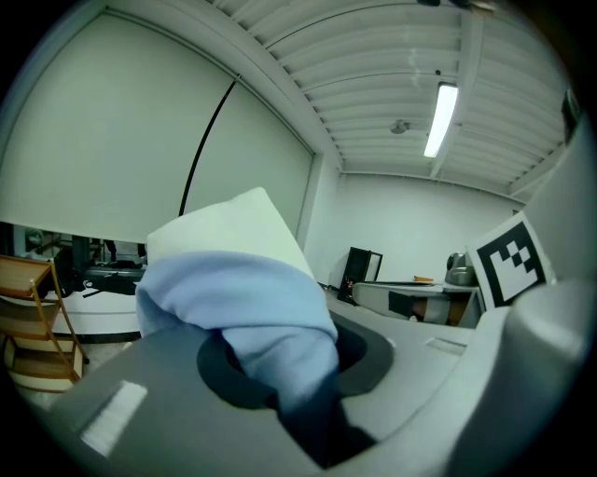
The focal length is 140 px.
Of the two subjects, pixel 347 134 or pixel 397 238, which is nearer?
pixel 347 134

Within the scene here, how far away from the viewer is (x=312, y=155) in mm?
2368

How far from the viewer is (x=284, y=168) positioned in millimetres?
1864

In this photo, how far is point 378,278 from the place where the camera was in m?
2.593

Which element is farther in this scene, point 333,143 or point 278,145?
point 333,143

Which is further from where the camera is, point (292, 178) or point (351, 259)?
point (351, 259)

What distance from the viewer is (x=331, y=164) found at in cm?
263.7

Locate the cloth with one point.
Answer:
(237, 289)

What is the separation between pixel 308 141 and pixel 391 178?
1971mm

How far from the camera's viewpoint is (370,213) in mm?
2765

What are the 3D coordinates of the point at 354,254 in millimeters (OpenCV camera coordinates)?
(1127, 319, 2581)

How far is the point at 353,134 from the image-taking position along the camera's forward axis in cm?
199.4

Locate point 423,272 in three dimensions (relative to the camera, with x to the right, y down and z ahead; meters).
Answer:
(2.488, 0.674, 2.175)

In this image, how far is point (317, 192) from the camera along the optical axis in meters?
2.342

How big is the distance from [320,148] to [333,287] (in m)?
2.826

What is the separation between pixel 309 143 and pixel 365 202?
66.18 inches

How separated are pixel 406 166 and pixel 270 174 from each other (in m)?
2.768

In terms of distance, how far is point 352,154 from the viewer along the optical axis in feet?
8.453
